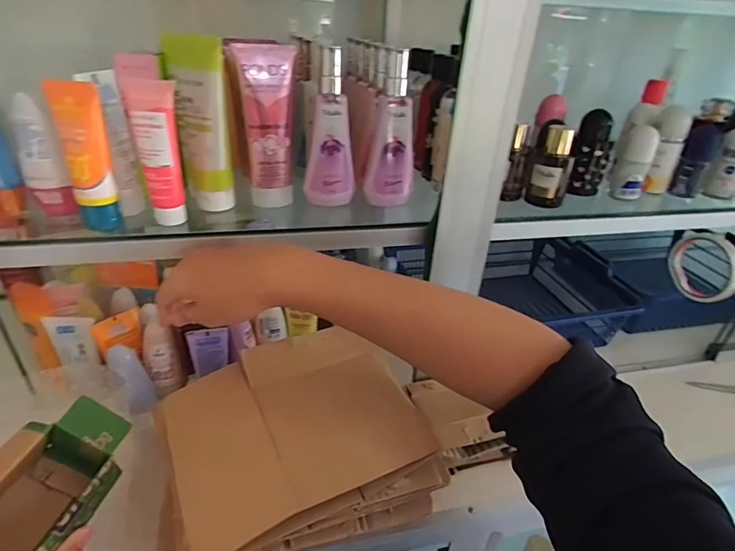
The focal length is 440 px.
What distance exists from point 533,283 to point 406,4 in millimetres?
540

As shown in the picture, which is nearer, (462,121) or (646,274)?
(462,121)

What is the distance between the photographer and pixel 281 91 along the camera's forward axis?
0.445 metres

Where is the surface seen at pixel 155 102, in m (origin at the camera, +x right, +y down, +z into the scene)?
(-0.182, -0.149, 0.378)

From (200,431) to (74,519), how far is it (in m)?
0.101

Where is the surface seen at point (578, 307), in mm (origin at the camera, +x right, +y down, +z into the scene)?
(375, 57, 781)

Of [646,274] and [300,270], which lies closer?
[300,270]

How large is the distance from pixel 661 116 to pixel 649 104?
29 mm

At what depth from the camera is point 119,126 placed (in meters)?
0.413

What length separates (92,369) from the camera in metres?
0.505

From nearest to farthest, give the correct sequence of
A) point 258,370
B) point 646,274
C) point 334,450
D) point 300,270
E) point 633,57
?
point 300,270 → point 334,450 → point 258,370 → point 633,57 → point 646,274

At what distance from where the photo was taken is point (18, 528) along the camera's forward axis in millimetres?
317

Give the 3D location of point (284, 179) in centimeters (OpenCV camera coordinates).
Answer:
(-9.1, -10.5, 48.0)

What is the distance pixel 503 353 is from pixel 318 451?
173mm

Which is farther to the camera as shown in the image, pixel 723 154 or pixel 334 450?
pixel 723 154

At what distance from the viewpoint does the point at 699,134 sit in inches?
21.50

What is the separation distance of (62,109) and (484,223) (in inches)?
15.14

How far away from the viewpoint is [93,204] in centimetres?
39.9

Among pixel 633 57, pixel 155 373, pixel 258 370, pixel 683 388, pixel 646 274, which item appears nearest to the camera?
pixel 258 370

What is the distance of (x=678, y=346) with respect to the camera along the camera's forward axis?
0.713 m

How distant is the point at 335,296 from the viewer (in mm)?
330

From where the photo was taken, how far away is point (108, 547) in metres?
0.388

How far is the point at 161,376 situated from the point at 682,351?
2.569 feet
